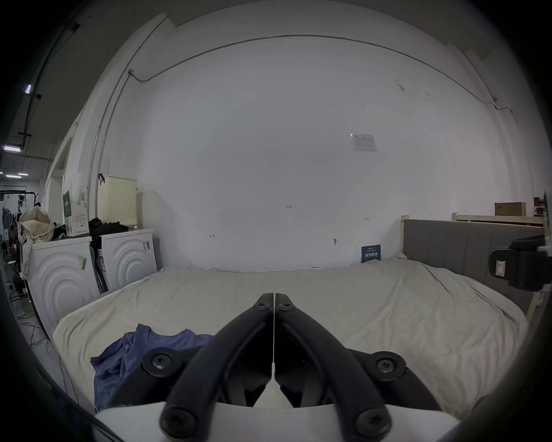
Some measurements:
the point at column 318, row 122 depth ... 1.163m
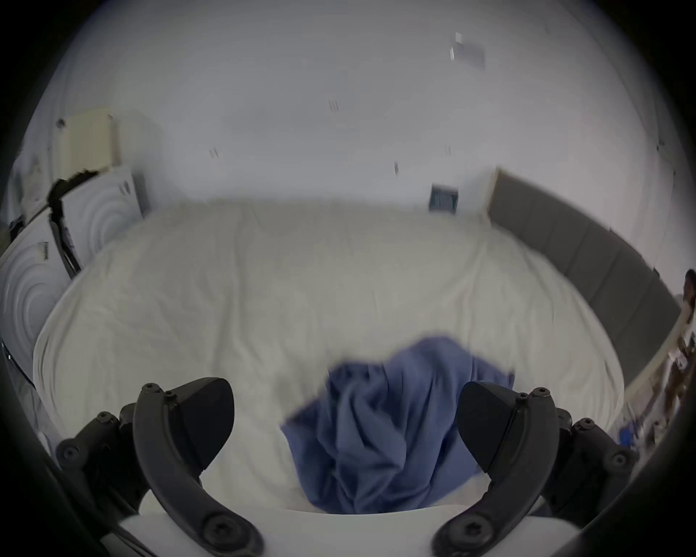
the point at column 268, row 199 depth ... 0.993m
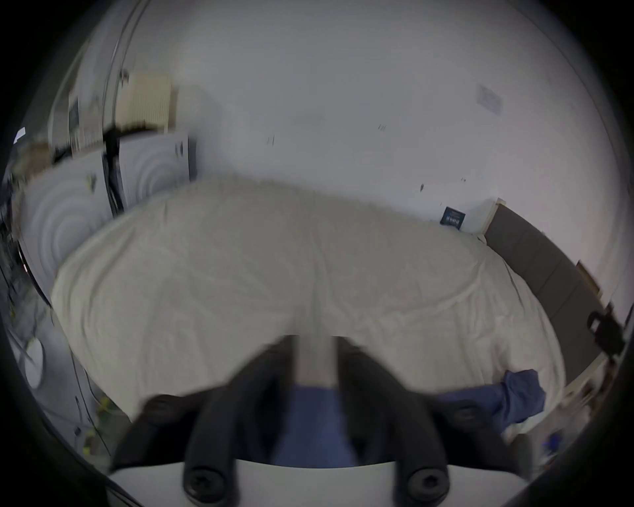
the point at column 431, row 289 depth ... 0.471m
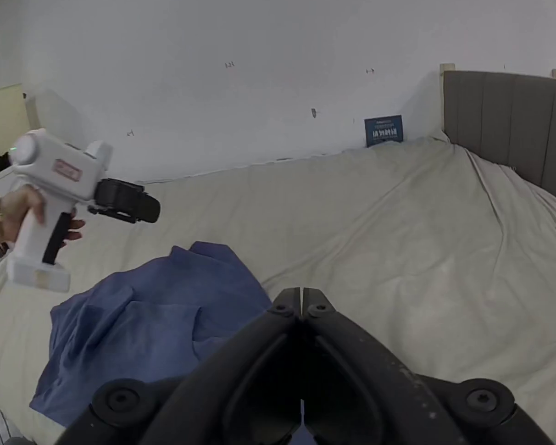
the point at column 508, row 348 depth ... 0.230m
